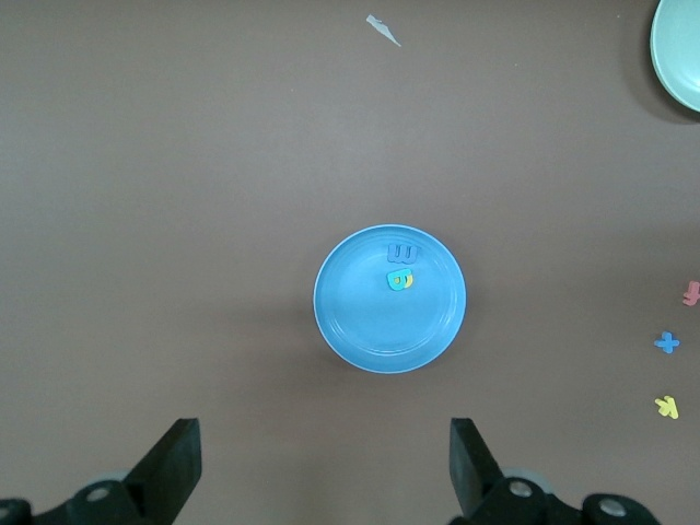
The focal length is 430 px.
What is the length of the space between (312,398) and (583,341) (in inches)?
15.15

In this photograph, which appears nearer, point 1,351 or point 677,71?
point 677,71

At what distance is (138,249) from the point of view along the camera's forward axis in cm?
56.6

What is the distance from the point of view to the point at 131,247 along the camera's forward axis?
1.856 ft

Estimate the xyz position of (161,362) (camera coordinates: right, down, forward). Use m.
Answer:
(-0.267, 0.133, 0.587)

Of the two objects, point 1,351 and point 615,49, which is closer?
point 615,49

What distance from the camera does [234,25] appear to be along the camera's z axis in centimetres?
52.8

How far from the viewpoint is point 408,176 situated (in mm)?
553

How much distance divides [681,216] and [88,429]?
87.2 centimetres

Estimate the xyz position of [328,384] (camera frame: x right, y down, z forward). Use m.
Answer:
(-0.034, 0.163, 0.591)

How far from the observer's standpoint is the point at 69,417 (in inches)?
23.57

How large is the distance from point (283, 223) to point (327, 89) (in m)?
0.181

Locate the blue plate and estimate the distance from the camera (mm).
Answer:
(372, 317), 572 mm

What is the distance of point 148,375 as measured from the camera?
1.935ft

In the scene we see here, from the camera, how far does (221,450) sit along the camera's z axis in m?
0.605

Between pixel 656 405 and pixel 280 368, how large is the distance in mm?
534

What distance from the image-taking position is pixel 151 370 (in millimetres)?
589

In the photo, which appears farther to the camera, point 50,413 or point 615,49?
point 50,413
